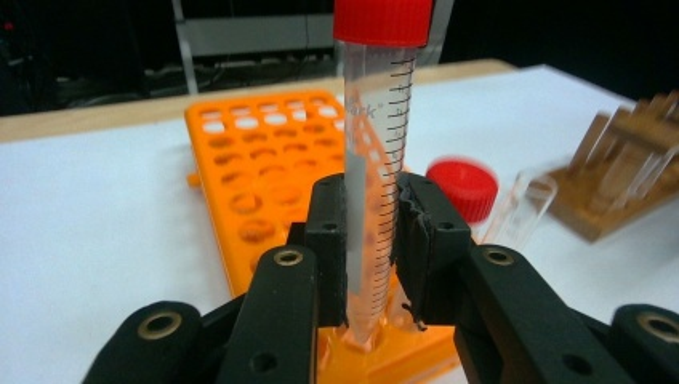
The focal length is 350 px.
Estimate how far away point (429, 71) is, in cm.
57.7
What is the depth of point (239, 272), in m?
0.155
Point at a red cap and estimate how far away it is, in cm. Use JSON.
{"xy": [388, 23], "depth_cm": 6.3}
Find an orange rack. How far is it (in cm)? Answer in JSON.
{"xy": [268, 140], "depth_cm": 24.5}
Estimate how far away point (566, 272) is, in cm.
23.5
